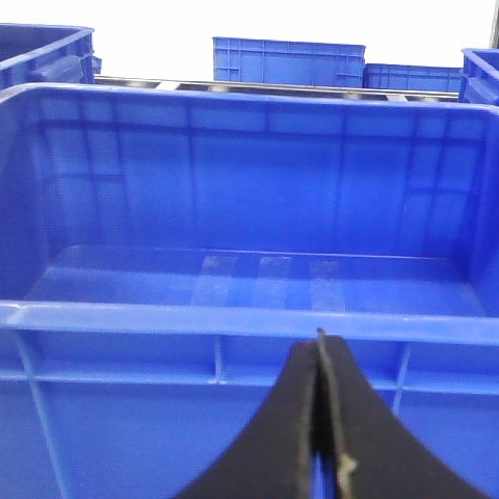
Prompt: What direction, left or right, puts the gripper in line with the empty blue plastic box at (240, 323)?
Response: left

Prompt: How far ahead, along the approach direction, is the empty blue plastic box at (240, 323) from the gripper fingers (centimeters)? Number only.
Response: 4.8

